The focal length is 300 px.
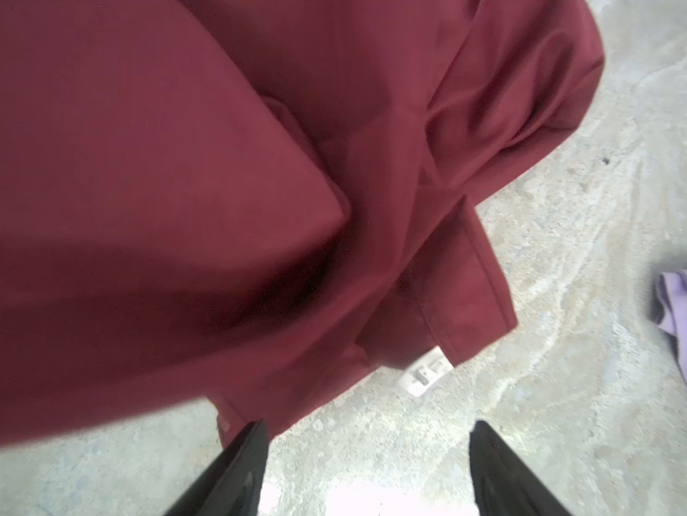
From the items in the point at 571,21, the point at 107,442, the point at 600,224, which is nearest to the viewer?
the point at 571,21

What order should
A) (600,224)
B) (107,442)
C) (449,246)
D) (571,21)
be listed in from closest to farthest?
(449,246) < (571,21) < (107,442) < (600,224)

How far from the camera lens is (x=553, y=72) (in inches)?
6.10

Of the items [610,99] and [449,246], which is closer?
[449,246]

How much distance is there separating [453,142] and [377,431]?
166 millimetres

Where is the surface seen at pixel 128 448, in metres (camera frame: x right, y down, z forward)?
(-0.116, 0.097, 0.171)

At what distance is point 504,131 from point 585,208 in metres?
0.09

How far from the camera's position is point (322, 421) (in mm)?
175

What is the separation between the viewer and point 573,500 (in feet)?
0.57

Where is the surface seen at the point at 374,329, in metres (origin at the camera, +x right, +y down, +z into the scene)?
(0.014, 0.029, 0.129)

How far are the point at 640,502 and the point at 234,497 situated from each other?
257mm

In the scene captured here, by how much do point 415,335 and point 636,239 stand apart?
0.634 ft

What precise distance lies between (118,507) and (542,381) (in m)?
0.25

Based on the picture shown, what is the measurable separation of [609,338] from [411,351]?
0.530ft

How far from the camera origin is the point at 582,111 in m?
0.17

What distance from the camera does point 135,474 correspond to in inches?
6.69

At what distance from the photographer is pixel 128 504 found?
168 mm

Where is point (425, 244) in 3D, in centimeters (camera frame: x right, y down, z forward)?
(3.2, -0.5, 11.3)

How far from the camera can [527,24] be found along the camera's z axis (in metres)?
0.15

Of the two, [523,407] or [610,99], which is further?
[610,99]

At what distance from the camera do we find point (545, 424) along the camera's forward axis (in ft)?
0.58

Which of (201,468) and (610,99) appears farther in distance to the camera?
(610,99)

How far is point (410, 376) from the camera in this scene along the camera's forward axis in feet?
0.42
